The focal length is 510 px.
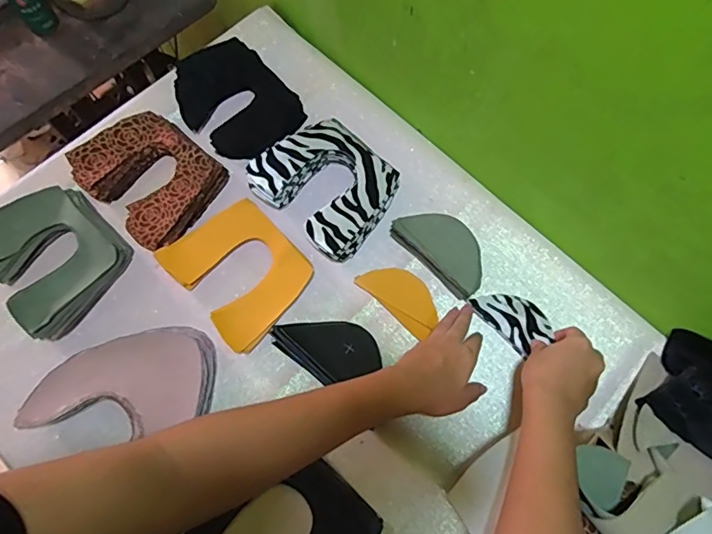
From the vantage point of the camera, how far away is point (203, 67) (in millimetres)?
665

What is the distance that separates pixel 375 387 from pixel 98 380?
298mm

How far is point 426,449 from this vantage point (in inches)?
20.97

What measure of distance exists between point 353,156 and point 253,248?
0.163m

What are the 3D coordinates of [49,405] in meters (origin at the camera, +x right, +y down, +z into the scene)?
(-0.309, 0.139, 0.518)

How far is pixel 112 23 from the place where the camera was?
75.5cm

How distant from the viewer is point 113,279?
0.605 meters

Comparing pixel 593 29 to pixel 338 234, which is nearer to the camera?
pixel 593 29

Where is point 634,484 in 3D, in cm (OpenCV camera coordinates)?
(24.0, 18.7, 44.1)

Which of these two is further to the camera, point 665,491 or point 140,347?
point 140,347

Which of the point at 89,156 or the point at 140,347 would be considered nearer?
the point at 140,347

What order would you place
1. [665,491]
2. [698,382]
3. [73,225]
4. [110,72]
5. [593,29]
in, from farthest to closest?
[110,72], [73,225], [698,382], [665,491], [593,29]

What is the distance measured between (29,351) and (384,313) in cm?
41.1

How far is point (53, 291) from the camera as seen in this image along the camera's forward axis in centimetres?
56.4

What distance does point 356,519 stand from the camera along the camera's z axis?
51.6 cm

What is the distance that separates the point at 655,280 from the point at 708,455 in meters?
0.176

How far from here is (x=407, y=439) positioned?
21.06 inches

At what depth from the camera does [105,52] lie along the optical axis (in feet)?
2.398

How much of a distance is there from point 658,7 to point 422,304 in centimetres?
35.4

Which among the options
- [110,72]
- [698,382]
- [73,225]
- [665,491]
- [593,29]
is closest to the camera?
[593,29]

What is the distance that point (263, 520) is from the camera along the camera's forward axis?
0.517 m

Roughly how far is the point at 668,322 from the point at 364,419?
0.365 metres

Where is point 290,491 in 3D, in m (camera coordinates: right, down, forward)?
(-0.067, 0.230, 0.527)
